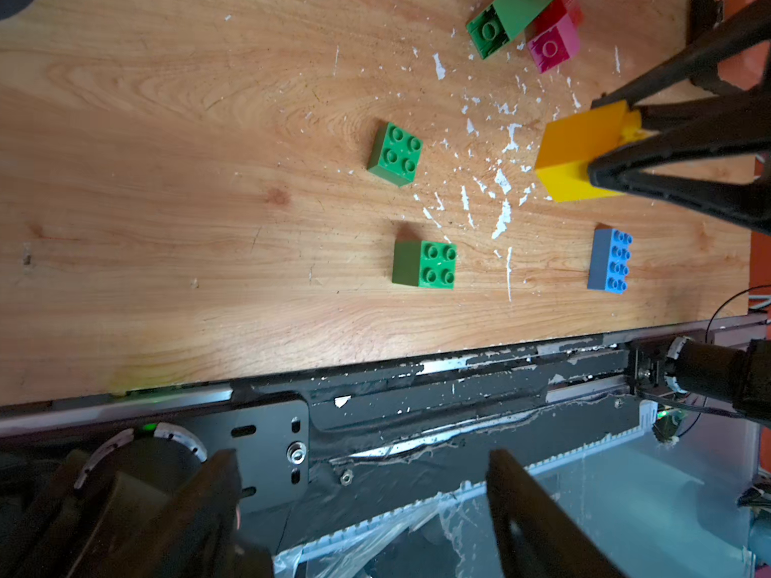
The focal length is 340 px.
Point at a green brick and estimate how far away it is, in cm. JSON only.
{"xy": [423, 264], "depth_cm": 23.7}
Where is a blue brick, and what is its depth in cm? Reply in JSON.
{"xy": [611, 241], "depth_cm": 35.6}
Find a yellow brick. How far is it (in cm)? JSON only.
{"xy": [587, 134], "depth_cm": 18.7}
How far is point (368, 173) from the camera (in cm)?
25.8
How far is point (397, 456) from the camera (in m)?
0.278
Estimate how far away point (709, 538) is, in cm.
52.0
